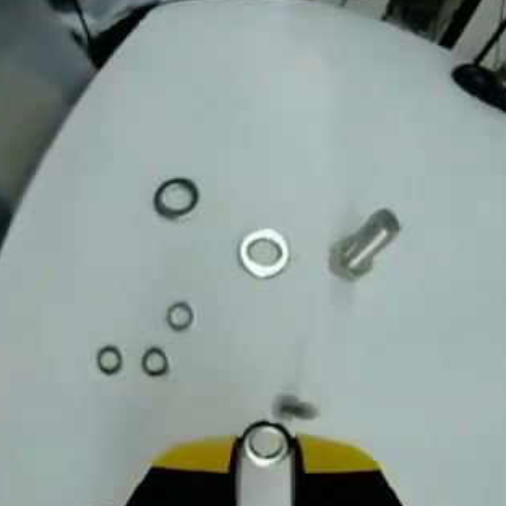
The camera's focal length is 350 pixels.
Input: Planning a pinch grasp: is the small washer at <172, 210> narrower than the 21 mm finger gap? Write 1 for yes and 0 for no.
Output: 0
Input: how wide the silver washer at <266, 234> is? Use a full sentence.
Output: To grasp the silver washer at <266, 234>, the gripper must open about 35 mm.
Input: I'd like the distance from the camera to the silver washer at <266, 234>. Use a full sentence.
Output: The silver washer at <266, 234> sits 241 mm from the camera.
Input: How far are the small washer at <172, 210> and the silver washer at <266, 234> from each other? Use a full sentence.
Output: From the small washer at <172, 210> to the silver washer at <266, 234> it is 70 mm.
